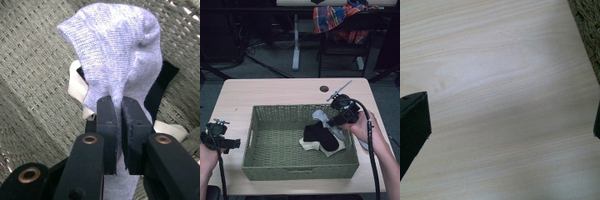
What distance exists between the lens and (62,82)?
0.285 meters

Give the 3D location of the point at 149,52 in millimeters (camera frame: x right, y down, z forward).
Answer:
(31, -30, 115)

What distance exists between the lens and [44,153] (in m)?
0.270

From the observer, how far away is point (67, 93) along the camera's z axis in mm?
281

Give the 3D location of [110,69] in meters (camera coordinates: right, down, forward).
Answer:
(0.006, -0.018, 0.106)

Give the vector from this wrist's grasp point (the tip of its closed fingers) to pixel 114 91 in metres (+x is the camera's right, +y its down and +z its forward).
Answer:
(0.000, -0.012, -0.003)

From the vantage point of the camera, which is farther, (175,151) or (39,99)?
(39,99)

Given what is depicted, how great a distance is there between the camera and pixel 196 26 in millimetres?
183

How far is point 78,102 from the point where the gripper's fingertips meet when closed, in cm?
17.1

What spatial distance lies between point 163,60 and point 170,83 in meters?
0.036

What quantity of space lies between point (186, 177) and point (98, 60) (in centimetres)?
7.5

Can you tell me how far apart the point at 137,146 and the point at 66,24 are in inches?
3.03

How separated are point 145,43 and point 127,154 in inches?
2.50

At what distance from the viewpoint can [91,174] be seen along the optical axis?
0.180 feet

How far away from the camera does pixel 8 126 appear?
28.1 cm

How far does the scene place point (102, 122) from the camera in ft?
0.263

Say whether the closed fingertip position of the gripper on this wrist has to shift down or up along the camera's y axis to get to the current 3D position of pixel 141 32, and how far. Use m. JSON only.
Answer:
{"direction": "up", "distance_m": 0.044}

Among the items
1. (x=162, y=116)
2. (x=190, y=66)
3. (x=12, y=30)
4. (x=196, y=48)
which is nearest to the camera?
(x=196, y=48)

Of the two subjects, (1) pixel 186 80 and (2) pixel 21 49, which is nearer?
(1) pixel 186 80

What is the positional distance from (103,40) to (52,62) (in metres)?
0.209

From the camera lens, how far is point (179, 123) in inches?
10.24

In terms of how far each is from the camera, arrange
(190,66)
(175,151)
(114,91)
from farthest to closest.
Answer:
(190,66)
(114,91)
(175,151)

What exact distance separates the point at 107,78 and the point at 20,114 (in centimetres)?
21.7

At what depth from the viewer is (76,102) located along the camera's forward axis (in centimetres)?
27.9

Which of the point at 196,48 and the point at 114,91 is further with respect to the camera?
the point at 196,48

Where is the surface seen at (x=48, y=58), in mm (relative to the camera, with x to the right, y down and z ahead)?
(-83, -67, 293)

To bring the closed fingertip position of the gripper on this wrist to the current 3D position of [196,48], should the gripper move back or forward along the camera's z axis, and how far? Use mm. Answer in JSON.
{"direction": "forward", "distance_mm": 93}
